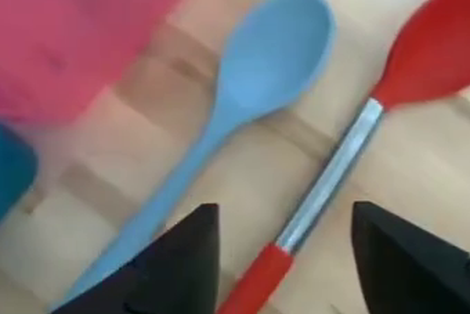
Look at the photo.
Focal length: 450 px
Relative to the gripper, how far over to the left or right is the grey-blue spoon at (228, 111)? No need to be exact. left: 1 inch
If we only count the gripper's forward direction, how far is the grey-blue spoon at (228, 111) from the fingertips? No need to be exact. 6 inches
fingertips to the red spoon at (420, 85), forward component along the gripper's pointing direction only? No need to be exact. 7 inches
How far must I translate sideways so my jaws align with the red spoon at (420, 85)? No need to be exact. right: 4 inches
